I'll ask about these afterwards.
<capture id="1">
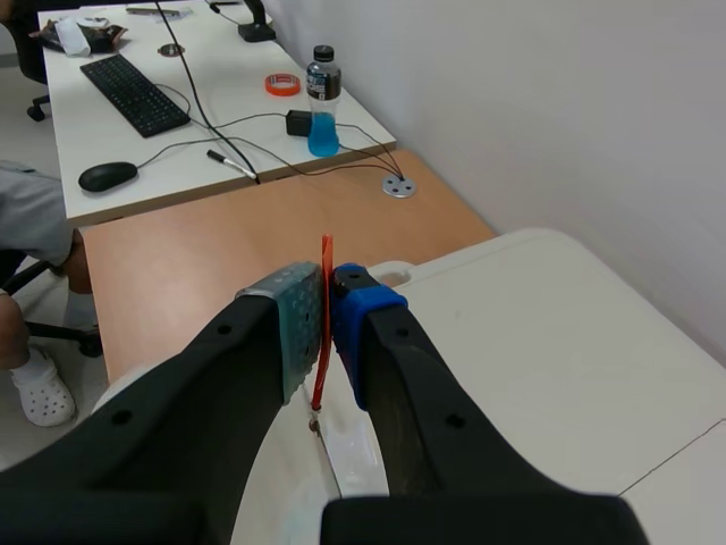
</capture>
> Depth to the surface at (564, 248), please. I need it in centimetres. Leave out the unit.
52.9
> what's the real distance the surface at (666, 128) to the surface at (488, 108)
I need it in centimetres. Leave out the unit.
31.1
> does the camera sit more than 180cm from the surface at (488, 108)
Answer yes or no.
No.
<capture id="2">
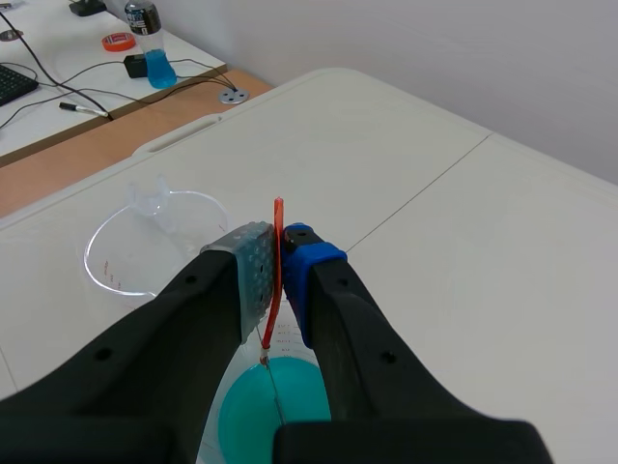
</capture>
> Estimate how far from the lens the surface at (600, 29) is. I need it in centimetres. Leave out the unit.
45.0
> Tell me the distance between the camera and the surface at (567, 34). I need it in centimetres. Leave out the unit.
47.5
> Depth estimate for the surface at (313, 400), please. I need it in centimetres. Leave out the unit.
24.3
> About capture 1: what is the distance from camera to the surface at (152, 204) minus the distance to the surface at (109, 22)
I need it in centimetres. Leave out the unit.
-50.7
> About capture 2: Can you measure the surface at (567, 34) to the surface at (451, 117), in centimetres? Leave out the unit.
17.9
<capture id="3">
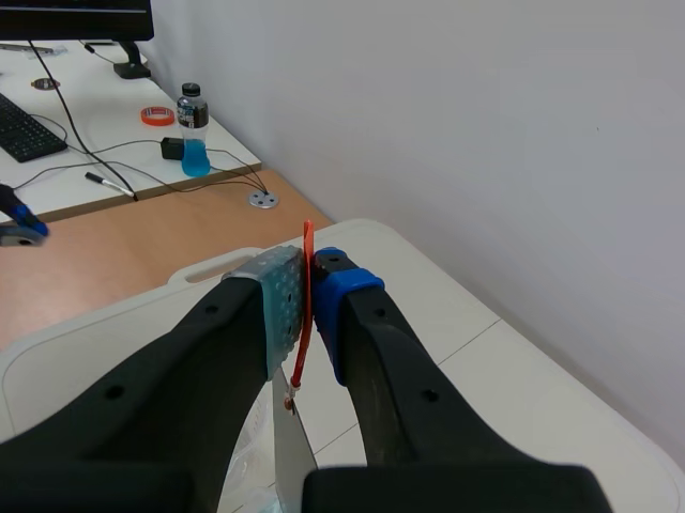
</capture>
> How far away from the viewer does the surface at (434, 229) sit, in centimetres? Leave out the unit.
80.3
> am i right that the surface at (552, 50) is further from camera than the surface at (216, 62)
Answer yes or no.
No.
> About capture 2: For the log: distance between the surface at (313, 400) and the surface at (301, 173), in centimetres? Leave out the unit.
25.2
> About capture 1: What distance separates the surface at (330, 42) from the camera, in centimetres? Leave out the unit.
119.5
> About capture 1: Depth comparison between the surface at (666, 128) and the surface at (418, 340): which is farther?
surface at (666, 128)
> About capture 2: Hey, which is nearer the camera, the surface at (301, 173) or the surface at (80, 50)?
surface at (301, 173)
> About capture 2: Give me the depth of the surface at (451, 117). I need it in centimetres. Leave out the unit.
48.7
